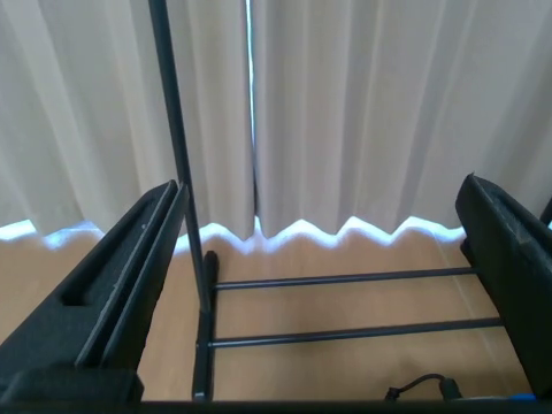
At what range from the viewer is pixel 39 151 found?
0.972 metres

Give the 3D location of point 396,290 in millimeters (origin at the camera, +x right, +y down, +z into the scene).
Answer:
(310, 216, 966)

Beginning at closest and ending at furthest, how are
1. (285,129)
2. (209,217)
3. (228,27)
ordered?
(228,27) → (285,129) → (209,217)

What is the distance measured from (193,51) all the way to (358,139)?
0.434 meters

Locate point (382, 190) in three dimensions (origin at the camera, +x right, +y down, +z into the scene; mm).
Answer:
(288, -47, 1020)

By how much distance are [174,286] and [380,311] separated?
529 mm

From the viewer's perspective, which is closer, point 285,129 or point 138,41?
point 138,41

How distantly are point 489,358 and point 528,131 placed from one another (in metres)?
0.556

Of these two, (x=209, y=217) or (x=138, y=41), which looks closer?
(x=138, y=41)

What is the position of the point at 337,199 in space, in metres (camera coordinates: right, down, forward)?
(0.164, -0.021, 1.017)

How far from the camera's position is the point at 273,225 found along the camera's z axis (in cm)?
108.5

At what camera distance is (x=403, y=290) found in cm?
96.5

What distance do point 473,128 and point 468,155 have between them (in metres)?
0.078

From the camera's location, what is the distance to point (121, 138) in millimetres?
936

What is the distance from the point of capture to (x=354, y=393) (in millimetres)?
771

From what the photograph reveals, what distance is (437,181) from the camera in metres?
1.017

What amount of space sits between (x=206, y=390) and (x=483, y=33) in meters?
0.938

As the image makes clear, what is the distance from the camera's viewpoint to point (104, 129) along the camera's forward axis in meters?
0.908

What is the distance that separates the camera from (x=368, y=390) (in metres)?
0.779

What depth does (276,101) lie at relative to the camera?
0.848 meters

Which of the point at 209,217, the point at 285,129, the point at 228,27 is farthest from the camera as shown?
the point at 209,217

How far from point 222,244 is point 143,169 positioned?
30.2cm
